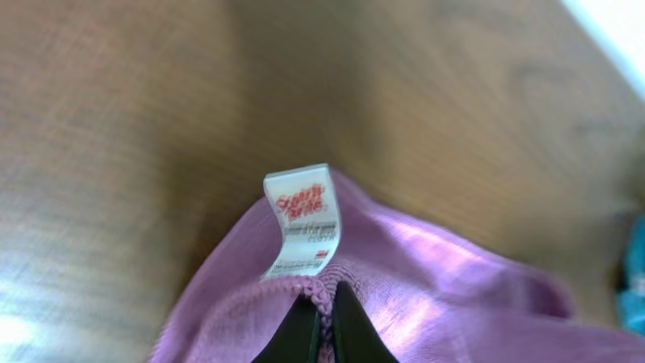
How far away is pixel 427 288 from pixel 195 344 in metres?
0.139

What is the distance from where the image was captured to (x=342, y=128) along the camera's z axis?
0.178 meters

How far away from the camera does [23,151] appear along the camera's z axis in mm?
113

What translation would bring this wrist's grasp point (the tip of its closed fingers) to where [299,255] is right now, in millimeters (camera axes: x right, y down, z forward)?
(-9, -5, 35)

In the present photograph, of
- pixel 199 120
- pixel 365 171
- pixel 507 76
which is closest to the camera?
pixel 199 120

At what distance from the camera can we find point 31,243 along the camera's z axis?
115mm

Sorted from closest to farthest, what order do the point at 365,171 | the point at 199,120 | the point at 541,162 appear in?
the point at 199,120
the point at 365,171
the point at 541,162

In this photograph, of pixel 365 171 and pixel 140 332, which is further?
pixel 365 171

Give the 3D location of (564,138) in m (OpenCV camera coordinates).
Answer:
(0.222, -0.040, 0.299)

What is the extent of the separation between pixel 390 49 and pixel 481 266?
0.159m

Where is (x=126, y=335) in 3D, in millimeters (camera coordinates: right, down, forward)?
(-79, 61, 129)

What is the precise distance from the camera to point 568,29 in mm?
301

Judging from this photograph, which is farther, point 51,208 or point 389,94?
point 389,94

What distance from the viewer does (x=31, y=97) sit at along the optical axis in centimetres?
11.4

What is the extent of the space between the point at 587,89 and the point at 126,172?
0.399 m

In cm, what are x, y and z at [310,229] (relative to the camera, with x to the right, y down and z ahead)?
(-0.6, 1.9, 13.4)

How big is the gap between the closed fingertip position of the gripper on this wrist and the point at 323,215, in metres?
0.045

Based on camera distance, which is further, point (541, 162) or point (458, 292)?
point (541, 162)

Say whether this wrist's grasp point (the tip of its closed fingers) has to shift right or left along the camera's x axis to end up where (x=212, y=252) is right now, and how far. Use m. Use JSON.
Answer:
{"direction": "left", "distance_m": 0.048}

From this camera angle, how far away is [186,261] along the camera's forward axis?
140 millimetres

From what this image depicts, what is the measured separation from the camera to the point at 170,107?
136mm

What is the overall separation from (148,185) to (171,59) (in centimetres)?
5.3

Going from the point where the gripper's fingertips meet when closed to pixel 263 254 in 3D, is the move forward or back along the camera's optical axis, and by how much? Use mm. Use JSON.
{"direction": "forward", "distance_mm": 54}

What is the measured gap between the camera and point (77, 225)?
0.121 m

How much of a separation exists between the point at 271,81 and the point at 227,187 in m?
0.055

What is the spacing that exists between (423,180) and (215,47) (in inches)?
5.60

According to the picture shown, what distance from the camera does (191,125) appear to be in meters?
0.140
